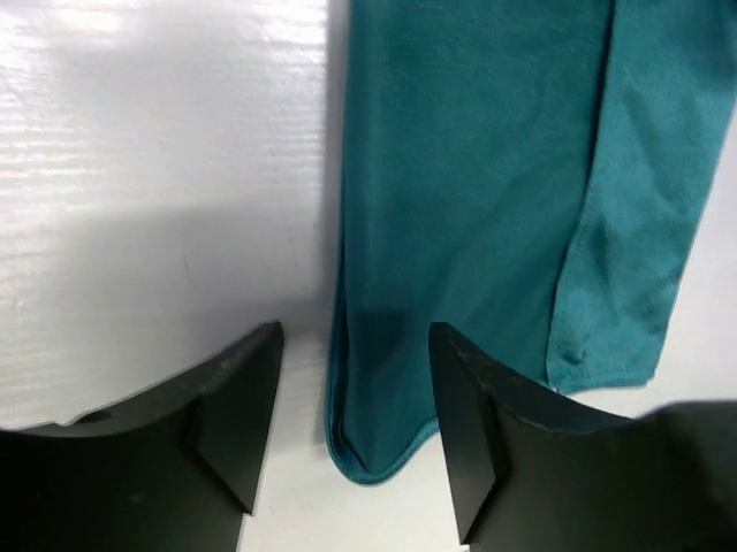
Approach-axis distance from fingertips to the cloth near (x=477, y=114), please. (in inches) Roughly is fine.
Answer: Around 2 inches.
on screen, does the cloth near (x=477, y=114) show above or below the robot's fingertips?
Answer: Above.
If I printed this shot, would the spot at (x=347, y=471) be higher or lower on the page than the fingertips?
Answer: Lower.
